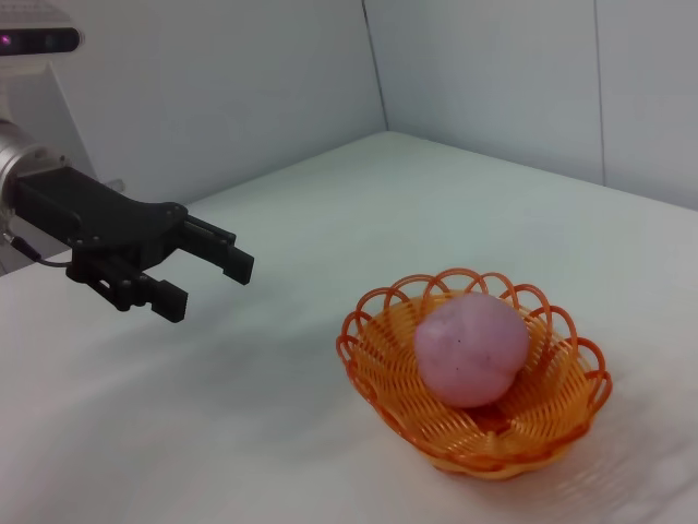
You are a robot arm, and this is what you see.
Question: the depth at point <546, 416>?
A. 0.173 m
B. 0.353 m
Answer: B

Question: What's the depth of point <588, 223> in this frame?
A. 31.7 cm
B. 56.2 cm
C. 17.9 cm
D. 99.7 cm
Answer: B

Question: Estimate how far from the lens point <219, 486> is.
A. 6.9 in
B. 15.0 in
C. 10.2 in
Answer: B

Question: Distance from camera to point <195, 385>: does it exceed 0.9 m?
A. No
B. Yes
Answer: A

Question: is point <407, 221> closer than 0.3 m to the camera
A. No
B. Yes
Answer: A

